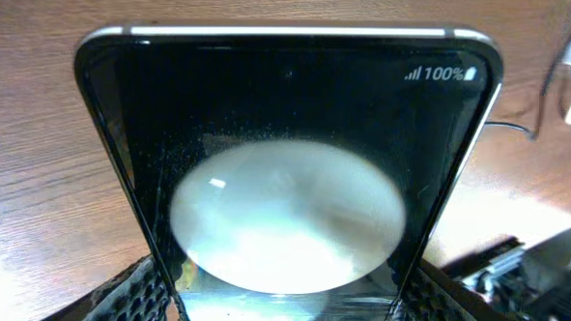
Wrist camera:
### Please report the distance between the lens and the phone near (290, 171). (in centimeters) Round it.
~7 centimeters

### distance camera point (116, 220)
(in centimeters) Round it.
~26 centimeters

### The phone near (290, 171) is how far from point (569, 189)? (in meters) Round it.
~0.79 meters

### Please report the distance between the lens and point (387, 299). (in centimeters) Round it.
~9 centimeters

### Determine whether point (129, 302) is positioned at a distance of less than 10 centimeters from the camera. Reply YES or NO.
YES

